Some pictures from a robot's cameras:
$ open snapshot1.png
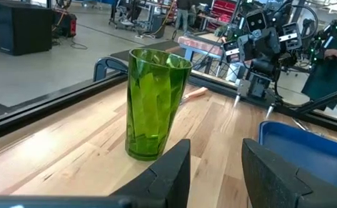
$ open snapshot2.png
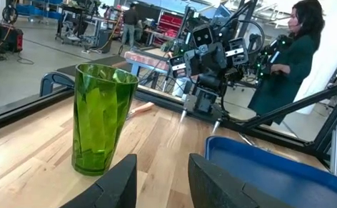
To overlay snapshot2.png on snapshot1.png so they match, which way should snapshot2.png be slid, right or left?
Right.

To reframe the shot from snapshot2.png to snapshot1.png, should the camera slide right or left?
Left.

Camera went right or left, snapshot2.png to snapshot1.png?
Left.

